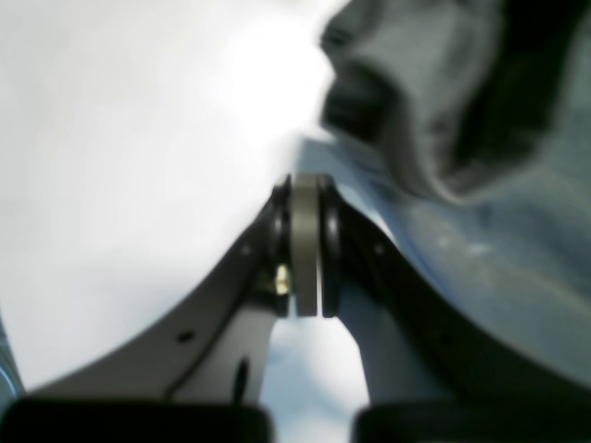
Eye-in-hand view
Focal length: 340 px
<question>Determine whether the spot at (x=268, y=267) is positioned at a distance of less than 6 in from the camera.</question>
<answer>Yes</answer>
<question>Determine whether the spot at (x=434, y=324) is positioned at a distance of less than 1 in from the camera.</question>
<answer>No</answer>
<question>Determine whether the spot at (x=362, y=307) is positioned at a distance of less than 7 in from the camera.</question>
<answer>Yes</answer>
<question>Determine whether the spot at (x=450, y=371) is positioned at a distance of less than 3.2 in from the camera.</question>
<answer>Yes</answer>
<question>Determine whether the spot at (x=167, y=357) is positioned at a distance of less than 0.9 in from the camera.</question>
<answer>No</answer>
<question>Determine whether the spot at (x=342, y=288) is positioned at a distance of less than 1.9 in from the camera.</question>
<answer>No</answer>
